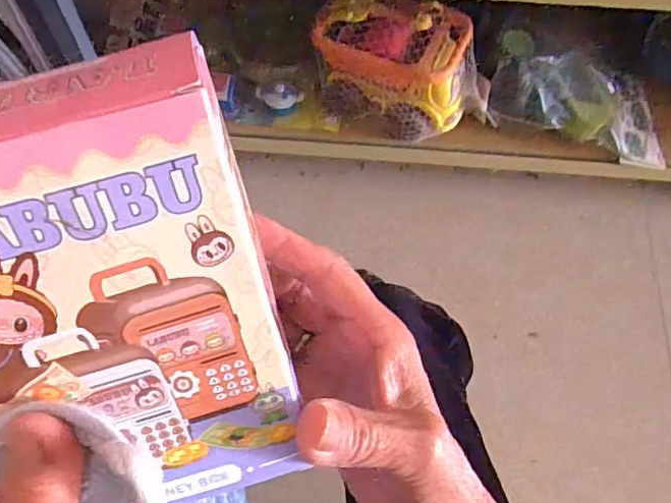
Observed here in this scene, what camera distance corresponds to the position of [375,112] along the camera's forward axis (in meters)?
0.882

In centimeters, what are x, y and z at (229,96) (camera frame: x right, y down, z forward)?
(-17.1, -24.4, 90.6)

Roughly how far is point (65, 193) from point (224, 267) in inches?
1.81

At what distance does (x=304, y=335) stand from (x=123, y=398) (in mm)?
118

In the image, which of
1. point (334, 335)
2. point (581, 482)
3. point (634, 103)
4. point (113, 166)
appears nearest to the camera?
point (113, 166)

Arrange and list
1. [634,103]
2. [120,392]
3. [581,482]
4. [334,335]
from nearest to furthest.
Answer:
[120,392], [334,335], [581,482], [634,103]

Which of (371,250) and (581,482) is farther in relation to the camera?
(371,250)

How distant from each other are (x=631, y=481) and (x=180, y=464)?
845 millimetres

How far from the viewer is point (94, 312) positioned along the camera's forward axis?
158 millimetres

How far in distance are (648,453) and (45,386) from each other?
0.917 m

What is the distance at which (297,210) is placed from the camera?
1.027 metres

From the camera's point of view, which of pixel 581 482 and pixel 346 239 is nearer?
pixel 581 482

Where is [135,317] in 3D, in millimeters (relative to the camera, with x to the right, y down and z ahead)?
(-58, 19, 162)

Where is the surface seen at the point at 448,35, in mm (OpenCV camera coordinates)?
(154, -301, 828)

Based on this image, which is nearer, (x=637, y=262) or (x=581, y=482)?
(x=581, y=482)

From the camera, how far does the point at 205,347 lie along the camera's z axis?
0.171 metres

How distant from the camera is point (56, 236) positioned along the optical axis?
14.6cm

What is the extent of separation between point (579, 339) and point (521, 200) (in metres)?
0.267

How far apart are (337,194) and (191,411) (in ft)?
2.769

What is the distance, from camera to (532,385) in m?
0.882

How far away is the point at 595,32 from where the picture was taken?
84.9cm

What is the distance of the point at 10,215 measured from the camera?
14.1 centimetres

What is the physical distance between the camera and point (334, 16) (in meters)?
0.839
